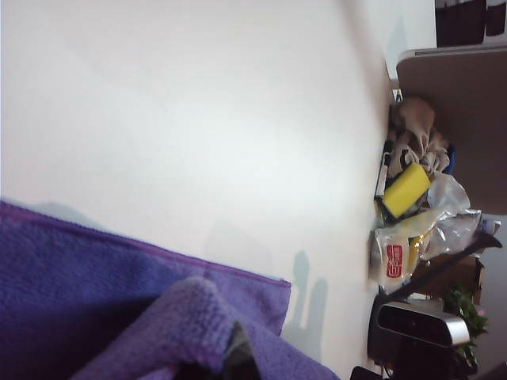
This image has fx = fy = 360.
the yellow sponge at pixel <405, 190> longest dimension (mm) = 109
real distance the cloth at pixel <95, 302> to the yellow sponge at pixel <405, 190> (mm) = 689
camera depth of the yellow sponge at pixel <405, 190> (mm) = 744
